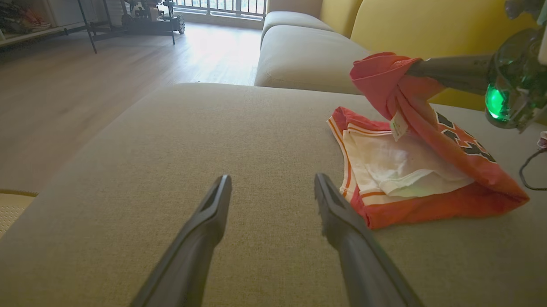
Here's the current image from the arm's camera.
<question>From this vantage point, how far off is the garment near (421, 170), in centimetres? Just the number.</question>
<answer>24.2</answer>
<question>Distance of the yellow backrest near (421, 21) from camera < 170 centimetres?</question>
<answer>yes</answer>
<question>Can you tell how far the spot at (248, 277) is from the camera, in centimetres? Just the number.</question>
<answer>18.0</answer>
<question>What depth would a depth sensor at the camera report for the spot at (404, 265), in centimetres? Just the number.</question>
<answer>19.8</answer>
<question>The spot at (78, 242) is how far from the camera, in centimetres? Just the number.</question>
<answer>18.4</answer>
